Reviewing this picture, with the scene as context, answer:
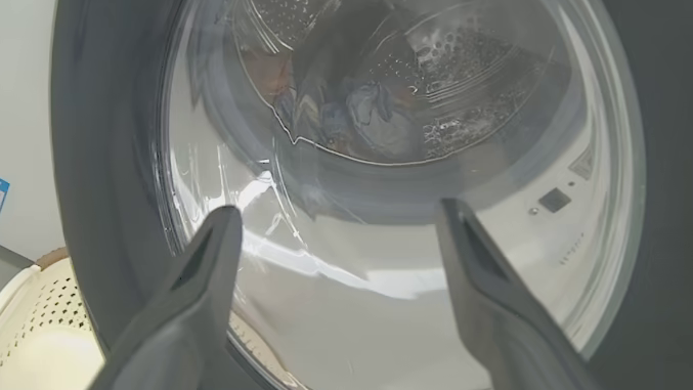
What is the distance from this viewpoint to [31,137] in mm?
426

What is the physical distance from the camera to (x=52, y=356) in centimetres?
52.3

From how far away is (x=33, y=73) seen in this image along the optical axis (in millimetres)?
380

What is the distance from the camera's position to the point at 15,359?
0.497m

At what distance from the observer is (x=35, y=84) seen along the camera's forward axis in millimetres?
387

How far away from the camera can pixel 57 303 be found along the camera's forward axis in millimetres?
512

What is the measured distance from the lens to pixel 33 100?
15.71 inches

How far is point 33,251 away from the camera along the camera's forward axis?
531 millimetres
